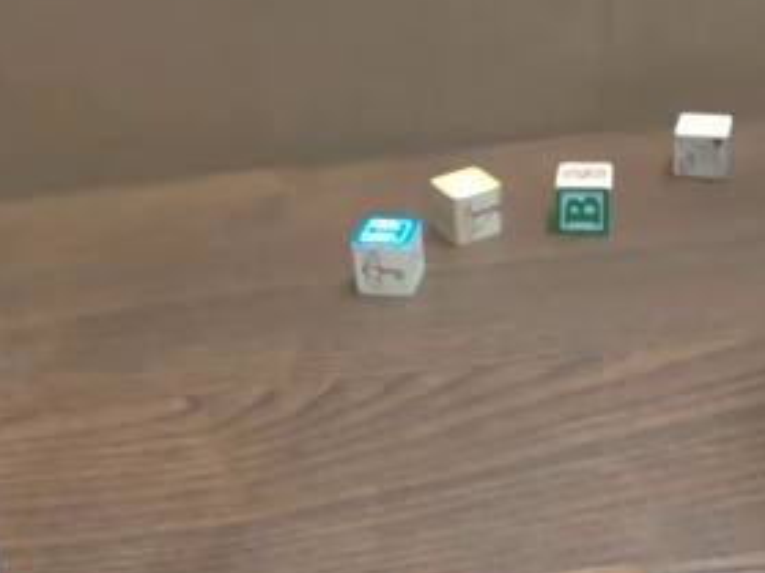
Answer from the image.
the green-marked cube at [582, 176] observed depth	49.4cm.
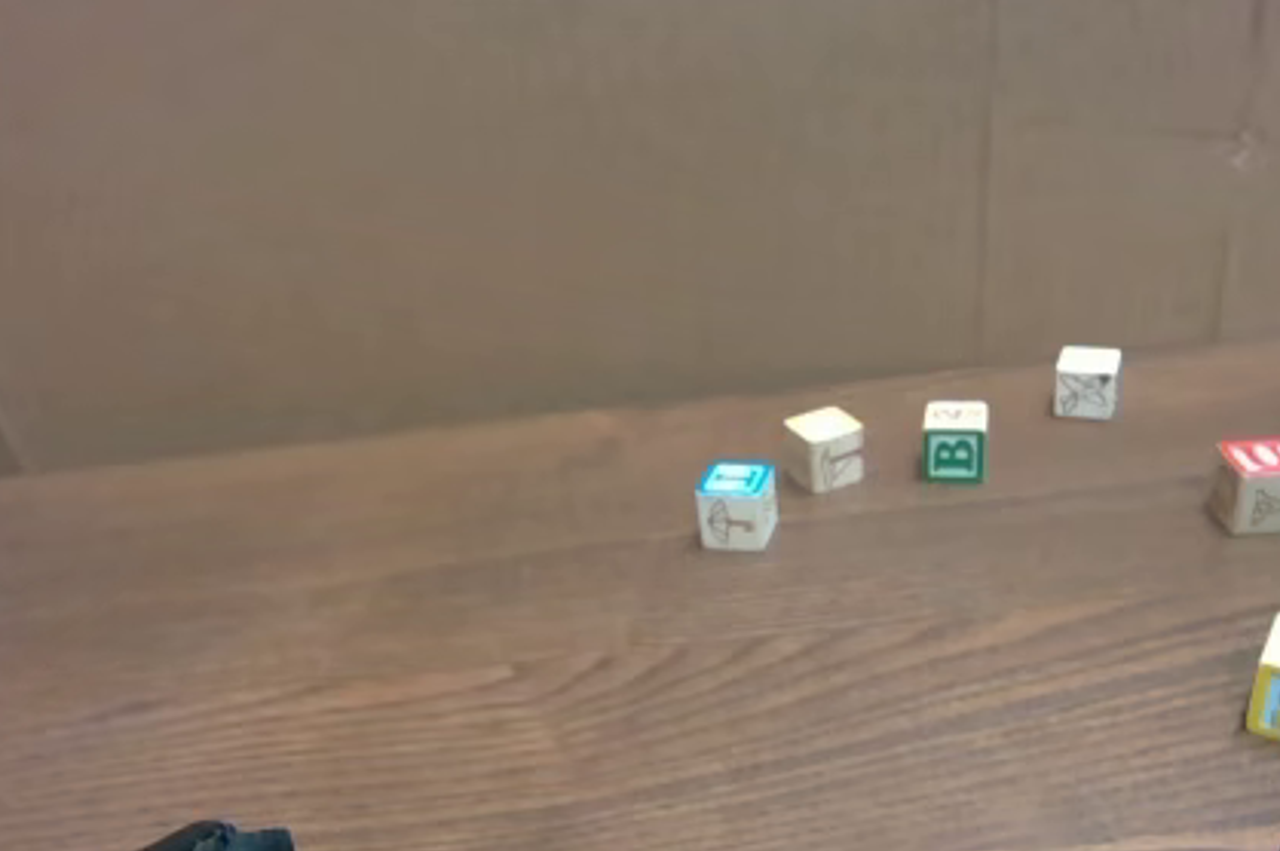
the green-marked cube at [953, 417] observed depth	49.4cm.
